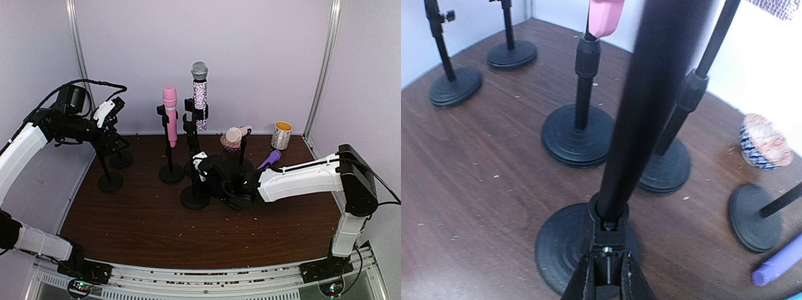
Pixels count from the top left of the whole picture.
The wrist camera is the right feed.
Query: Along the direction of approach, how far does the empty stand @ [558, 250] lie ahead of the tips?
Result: 75 millimeters.
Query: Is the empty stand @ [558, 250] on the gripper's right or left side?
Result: Left.
